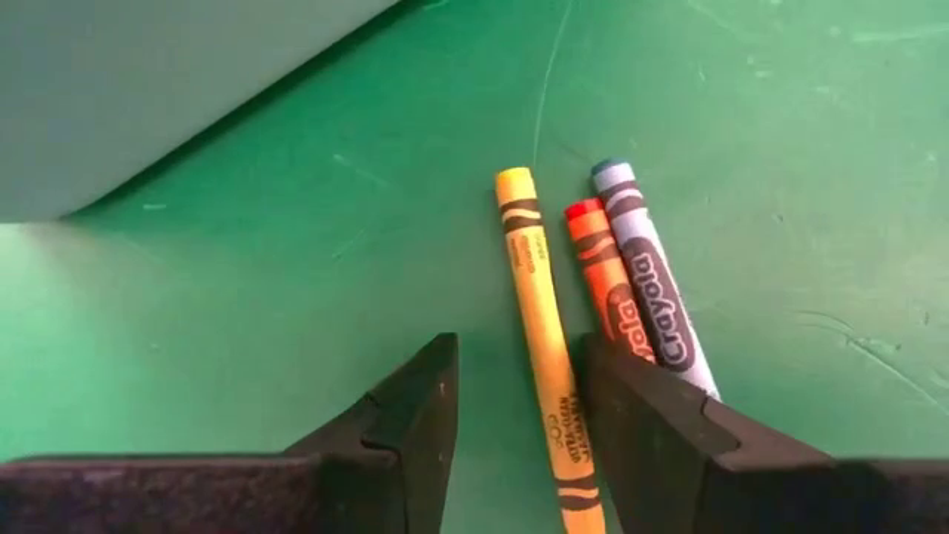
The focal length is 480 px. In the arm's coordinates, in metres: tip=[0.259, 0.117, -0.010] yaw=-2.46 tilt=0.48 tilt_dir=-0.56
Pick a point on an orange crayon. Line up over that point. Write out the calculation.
Orange crayon: pixel (596, 275)
Going straight down, the gripper lands at: (523, 355)
Error right in the image ≈ 0.017 m
Error up in the image ≈ 0.017 m
Image right, in the arm's axes = (cos(yaw), sin(yaw)) = (cos(-2.46), sin(-2.46)) = (-0.777, -0.630)
Image up, in the arm's axes = (-sin(yaw), cos(yaw)) = (0.630, -0.777)
Move = error right × image right + error up × image up = 0.017 × (-0.777, -0.630) + 0.017 × (0.630, -0.777) = (-0.002, -0.024) m
New position = tip + move = (0.259, 0.117) + (-0.002, -0.024) = (0.257, 0.093) m
Length of the move = √((-0.002)² + (-0.024)²) = 0.024 m
Lined up before moving (within 0.02 m)? 0.024 ≥ 0.02, so no
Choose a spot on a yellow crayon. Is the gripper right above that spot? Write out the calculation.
Yellow crayon: pixel (537, 341)
Going straight down, the gripper lands at: (523, 355)
Error right in the image ≈ 0.004 m
Error up in the image ≈ 0.003 m
Image right, in the arm's axes = (cos(yaw), sin(yaw)) = (cos(-2.46), sin(-2.46)) = (-0.777, -0.630)
Image up, in the arm's axes = (-sin(yaw), cos(yaw)) = (0.630, -0.777)
Move = error right × image right + error up × image up = 0.004 × (-0.777, -0.630) + 0.003 × (0.630, -0.777) = (-0.001, -0.005) m
New position = tip + move = (0.259, 0.117) + (-0.001, -0.005) = (0.258, 0.112) m
Length of the move = √((-0.001)² + (-0.005)²) = 0.005 m
Lined up (within 0.02 m)? 0.005 < 0.02, so yes
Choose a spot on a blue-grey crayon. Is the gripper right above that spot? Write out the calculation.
Blue-grey crayon: pixel (650, 289)
Going straight down, the gripper lands at: (523, 355)
Error right in the image ≈ 0.027 m
Error up in the image ≈ 0.014 m
Image right, in the arm's axes = (cos(yaw), sin(yaw)) = (cos(-2.46), sin(-2.46)) = (-0.777, -0.630)
Image up, in the arm's axes = (-sin(yaw), cos(yaw)) = (0.630, -0.777)
Move = error right × image right + error up × image up = 0.027 × (-0.777, -0.630) + 0.014 × (0.630, -0.777) = (-0.012, -0.028) m
New position = tip + move = (0.259, 0.117) + (-0.012, -0.028) = (0.247, 0.089) m
Length of the move = √((-0.012)² + (-0.028)²) = 0.030 m
Lined up (within 0.02 m)? 0.030 ≥ 0.02, so no
